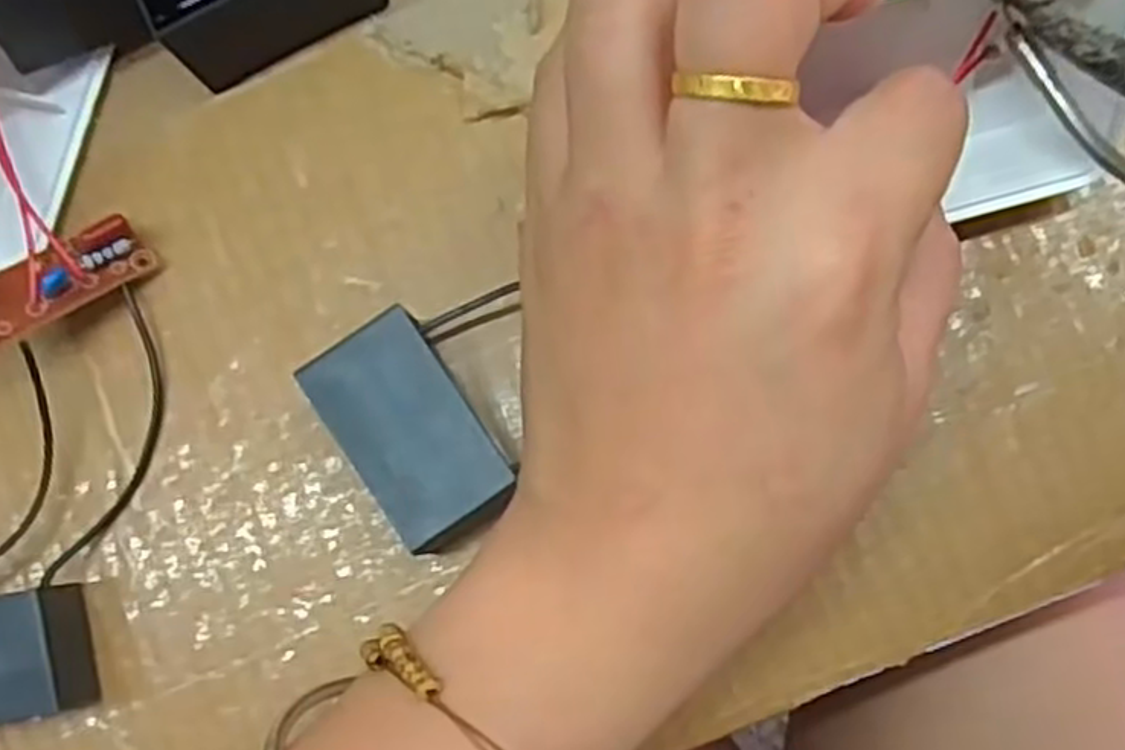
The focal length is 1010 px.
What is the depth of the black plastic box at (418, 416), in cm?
22.4
